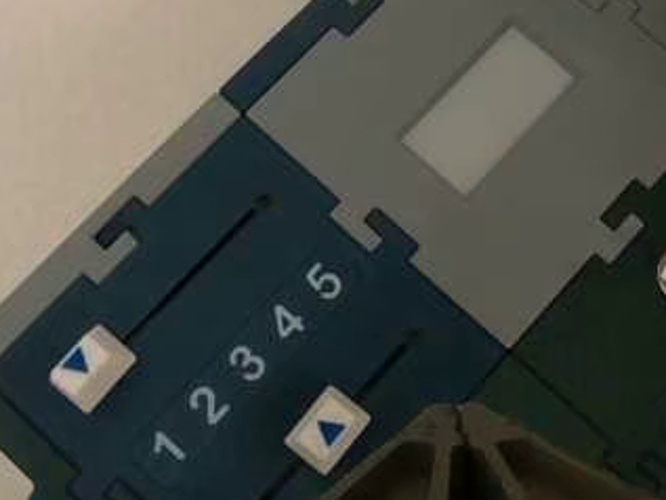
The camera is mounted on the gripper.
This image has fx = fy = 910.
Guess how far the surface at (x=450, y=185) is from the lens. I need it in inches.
9.8 in

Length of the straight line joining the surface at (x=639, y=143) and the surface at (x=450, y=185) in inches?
2.2 in

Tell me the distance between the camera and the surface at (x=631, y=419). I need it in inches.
9.2 in

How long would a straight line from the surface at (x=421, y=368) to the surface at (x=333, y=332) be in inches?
1.0 in

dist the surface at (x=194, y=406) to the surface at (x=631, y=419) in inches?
4.5 in

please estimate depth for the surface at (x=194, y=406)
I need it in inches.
9.3 in

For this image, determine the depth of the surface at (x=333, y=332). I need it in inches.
9.5 in

